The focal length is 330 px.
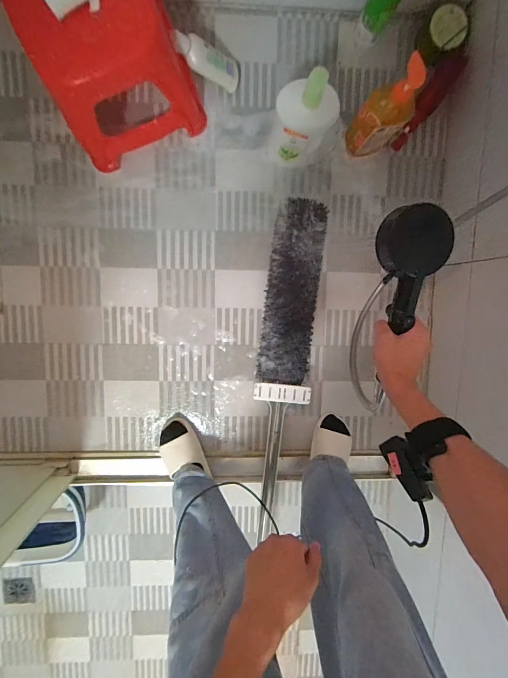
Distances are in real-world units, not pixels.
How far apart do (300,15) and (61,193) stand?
733 mm

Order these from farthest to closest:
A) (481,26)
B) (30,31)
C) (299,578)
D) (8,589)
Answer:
(8,589), (481,26), (30,31), (299,578)

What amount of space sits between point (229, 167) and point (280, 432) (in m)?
0.702

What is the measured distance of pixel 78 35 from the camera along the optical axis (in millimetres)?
564

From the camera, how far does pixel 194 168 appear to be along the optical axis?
2.755 ft

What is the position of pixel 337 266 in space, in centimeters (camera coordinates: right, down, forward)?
(22.5, -19.4, 88.4)

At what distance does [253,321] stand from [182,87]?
0.550 m

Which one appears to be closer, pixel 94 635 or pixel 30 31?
pixel 30 31

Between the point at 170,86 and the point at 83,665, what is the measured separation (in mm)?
1815

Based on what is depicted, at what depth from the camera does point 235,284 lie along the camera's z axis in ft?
2.899

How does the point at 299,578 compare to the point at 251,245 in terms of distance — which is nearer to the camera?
the point at 299,578

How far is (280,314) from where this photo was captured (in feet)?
2.764

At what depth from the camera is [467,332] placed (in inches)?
30.71

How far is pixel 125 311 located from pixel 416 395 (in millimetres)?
732

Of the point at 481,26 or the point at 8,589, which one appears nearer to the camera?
the point at 481,26

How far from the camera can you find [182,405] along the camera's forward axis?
90.5 centimetres

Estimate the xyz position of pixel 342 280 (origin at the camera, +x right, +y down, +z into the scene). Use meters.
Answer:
(0.240, -0.157, 0.891)

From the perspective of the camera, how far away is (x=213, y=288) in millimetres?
881

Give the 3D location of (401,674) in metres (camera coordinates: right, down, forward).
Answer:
(0.183, 0.416, 0.409)

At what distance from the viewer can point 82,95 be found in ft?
2.001

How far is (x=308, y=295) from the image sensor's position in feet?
2.765

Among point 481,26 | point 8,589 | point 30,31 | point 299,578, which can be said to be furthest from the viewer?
point 8,589

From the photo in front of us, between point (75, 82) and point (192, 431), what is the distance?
78.9 cm
